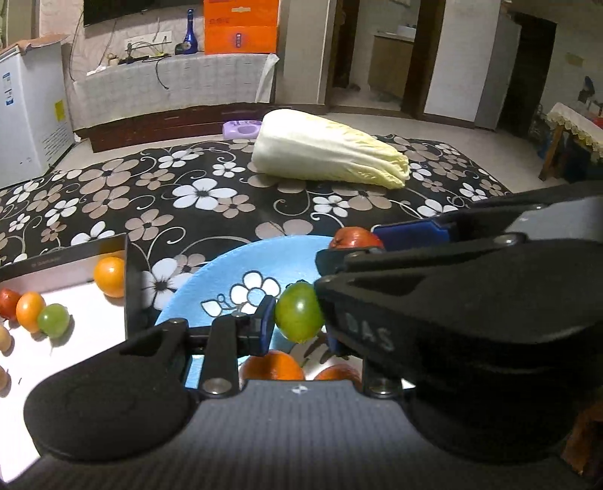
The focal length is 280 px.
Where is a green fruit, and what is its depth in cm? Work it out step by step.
Position in the image: (298, 315)
Edge pixels: (288, 286), (306, 341)
Size in pixels = sqrt((306 - 288)^2 + (341 - 286)^2) = 58 px
True size ≈ 3.1 cm
Depth = focal length * true size / size in pixels = 280 * 3.1 / 58 = 15.0 cm
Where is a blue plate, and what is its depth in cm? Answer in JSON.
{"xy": [235, 281], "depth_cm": 20.4}
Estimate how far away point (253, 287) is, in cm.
21.0
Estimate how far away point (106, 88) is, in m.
1.159
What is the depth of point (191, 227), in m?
0.273
